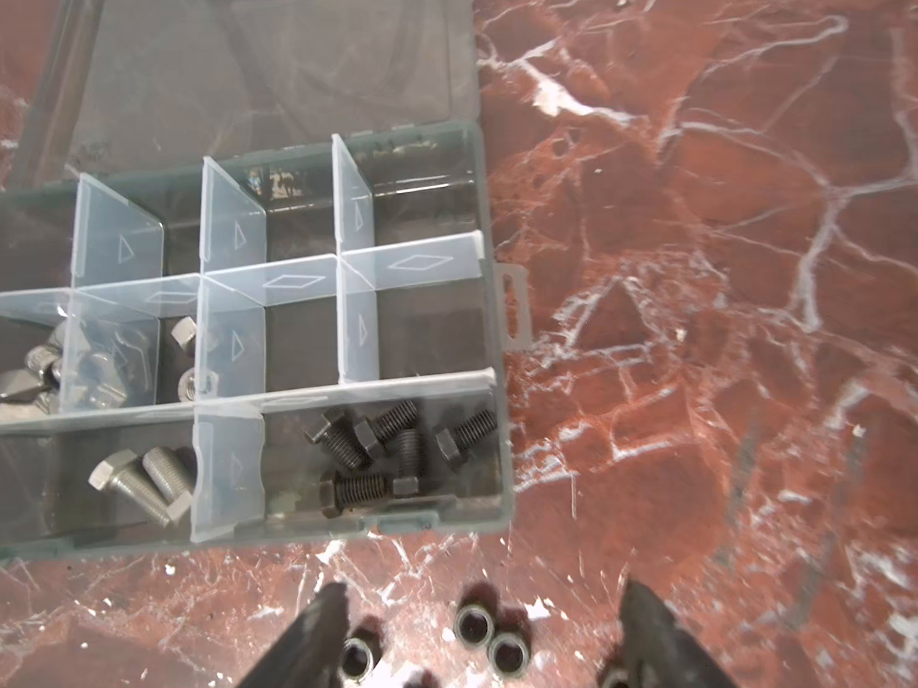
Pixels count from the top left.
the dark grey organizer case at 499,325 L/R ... right
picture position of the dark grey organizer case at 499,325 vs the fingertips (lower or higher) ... higher
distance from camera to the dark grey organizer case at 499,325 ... 20.7 cm
